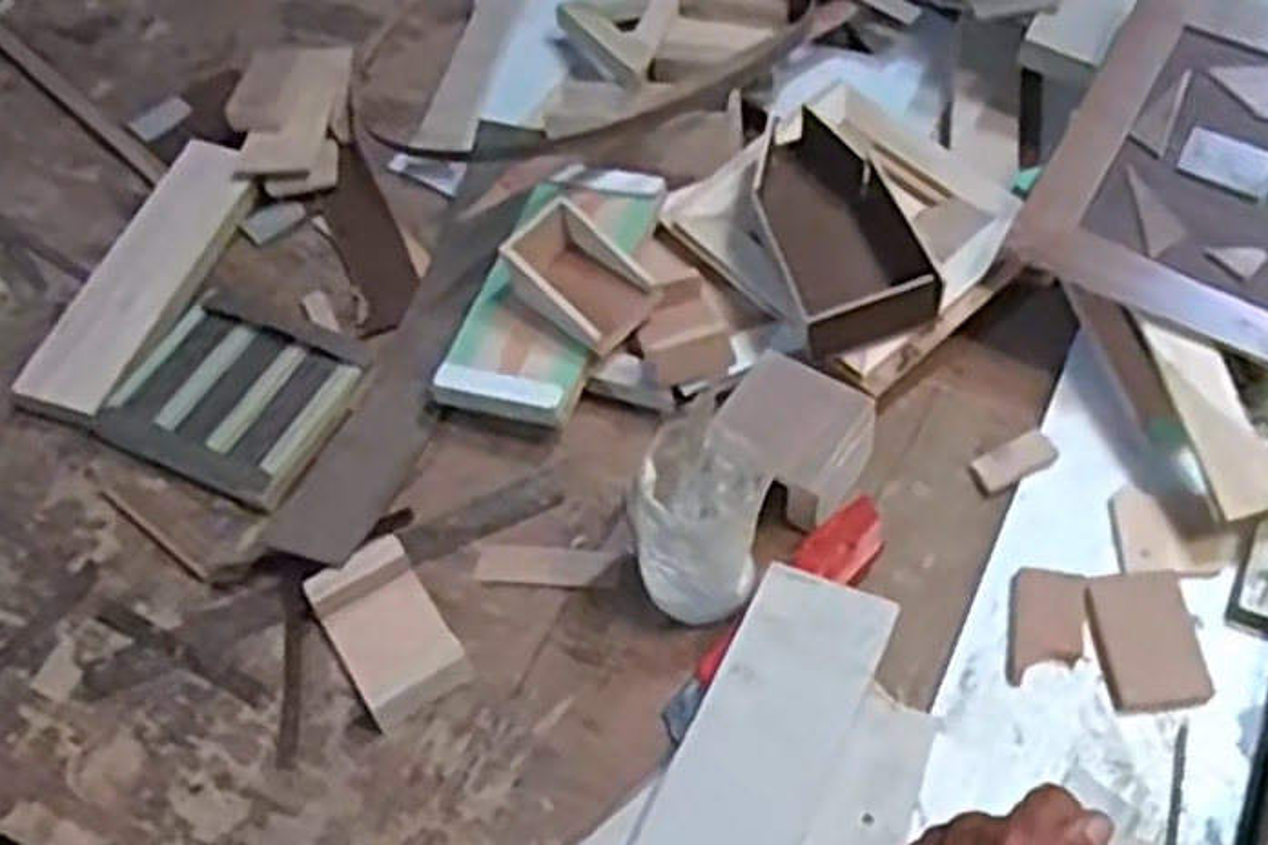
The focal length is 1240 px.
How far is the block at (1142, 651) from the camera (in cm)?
58.6
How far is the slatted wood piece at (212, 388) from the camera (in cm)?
70.2
